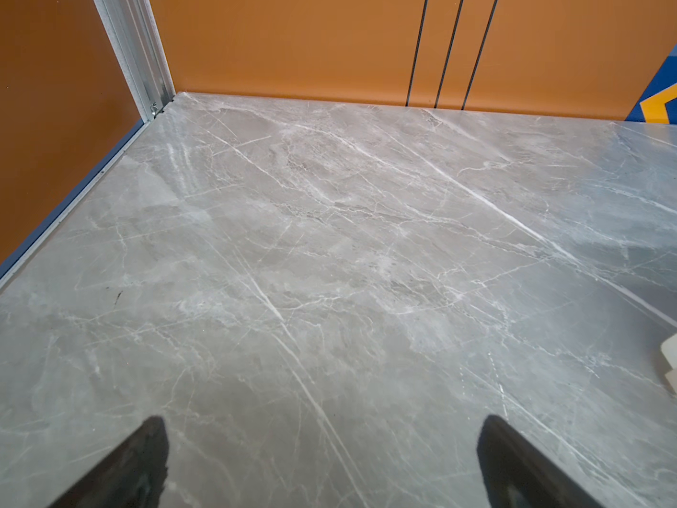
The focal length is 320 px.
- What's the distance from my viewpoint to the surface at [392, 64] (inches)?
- about 15.7 inches
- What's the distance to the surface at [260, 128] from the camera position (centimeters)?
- about 35.1 centimeters
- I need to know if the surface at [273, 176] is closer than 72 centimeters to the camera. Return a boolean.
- true
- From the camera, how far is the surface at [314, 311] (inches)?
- about 8.1 inches
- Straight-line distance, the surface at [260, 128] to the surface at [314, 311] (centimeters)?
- about 23.0 centimeters
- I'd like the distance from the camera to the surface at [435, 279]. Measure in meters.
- about 0.225 meters
